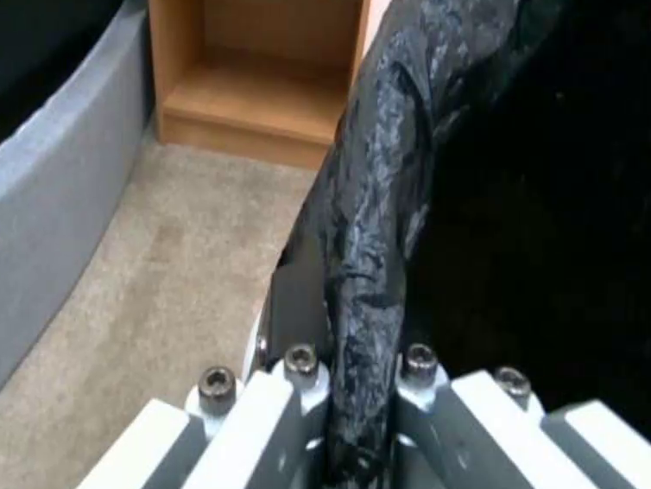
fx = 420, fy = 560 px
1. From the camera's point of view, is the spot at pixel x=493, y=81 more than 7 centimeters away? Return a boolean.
True
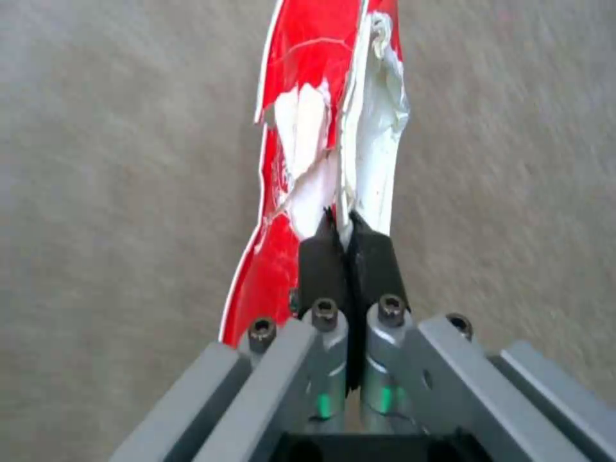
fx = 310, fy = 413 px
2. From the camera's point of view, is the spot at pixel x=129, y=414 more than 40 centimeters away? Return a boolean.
False
